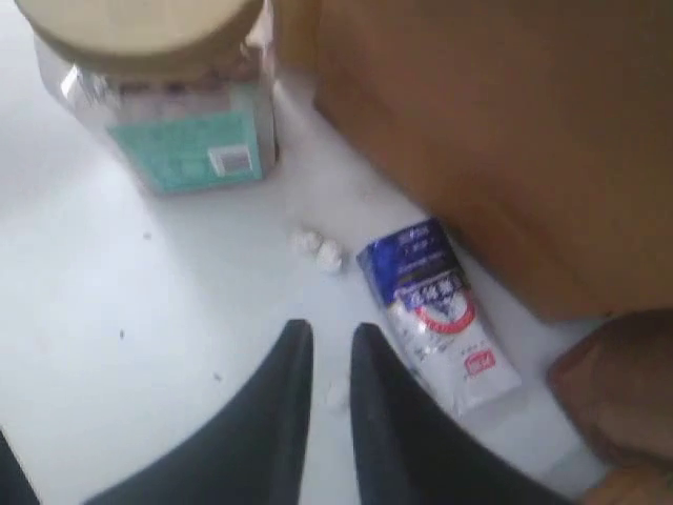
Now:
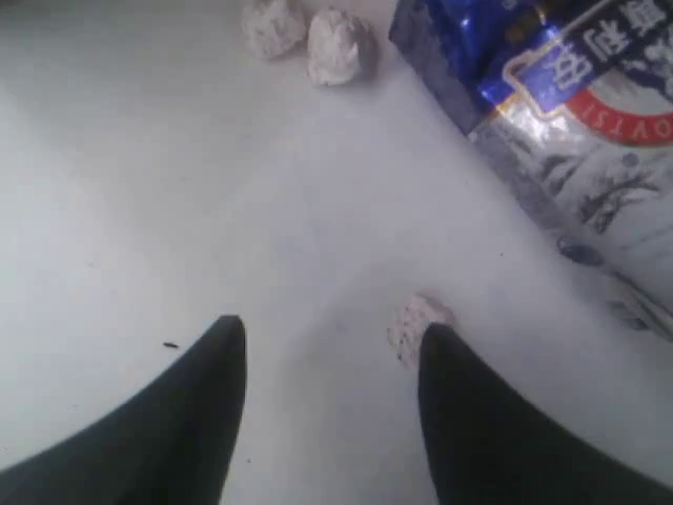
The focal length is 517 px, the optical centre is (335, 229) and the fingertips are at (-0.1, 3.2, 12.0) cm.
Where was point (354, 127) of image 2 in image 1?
[333, 293]
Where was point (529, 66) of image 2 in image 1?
[404, 294]
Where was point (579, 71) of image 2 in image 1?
[419, 300]
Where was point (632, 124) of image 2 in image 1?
[434, 324]
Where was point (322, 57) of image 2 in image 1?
[326, 260]
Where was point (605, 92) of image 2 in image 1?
[427, 310]
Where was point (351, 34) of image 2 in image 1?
[339, 254]
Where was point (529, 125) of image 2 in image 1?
[401, 314]
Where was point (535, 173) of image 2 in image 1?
[401, 332]
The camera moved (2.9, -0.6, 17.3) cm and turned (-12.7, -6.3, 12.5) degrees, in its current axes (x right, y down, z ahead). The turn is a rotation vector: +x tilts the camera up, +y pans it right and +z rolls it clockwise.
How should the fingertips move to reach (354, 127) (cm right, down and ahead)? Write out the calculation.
In image 1: (333, 293)
Lens distortion: small
Corrected for the turn = (333, 293) rotated by (12.7, 6.3, -12.5) degrees = (391, 171)
Shift in y = 171 - 127 = 44 px
Pixels from centre = 171 - 229 = -58 px
Depth = (focal length * move down - pixels from centre * move ahead) / shift = (517 * (-0.6) - (-58) * 17.3) / 44 = (-310.2 - (-1003.4)) / 44 = 693.2 / 44 = 15.8 cm
Right of the camera = (x - centre x) * depth / focal length = (354 - 335) * 15.8 / 517 = 0.6 cm
Down from the camera = (y - centre y) * depth / focal length = (127 - 229) * 15.8 / 517 = -3.1 cm
From the fingertips = (right, down, depth) - fingertips = (0.6, -3.1, 15.8) - (-0.1, 3.2, 12.0) = (0.7, -6.3, 3.8) cm
Between the fingers? no
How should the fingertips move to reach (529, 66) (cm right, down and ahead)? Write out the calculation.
In image 1: (404, 294)
Lens distortion: small
Corrected for the turn = (404, 294) rotated by (12.7, 6.3, -12.5) degrees = (463, 157)
Shift in y = 157 - 66 = 91 px
Pixels from centre = 157 - 229 = -72 px
Depth = (focal length * move down - pixels from centre * move ahead) / shift = (517 * (-0.6) - (-72) * 17.3) / 91 = (-310.2 - (-1245.6)) / 91 = 935.4 / 91 = 10.3 cm
Right of the camera = (x - centre x) * depth / focal length = (529 - 335) * 10.3 / 517 = 3.9 cm
Down from the camera = (y - centre y) * depth / focal length = (66 - 229) * 10.3 / 517 = -3.2 cm
From the fingertips = (right, down, depth) - fingertips = (3.9, -3.2, 10.3) - (-0.1, 3.2, 12.0) = (4.0, -6.4, -1.7) cm
Between the fingers? no
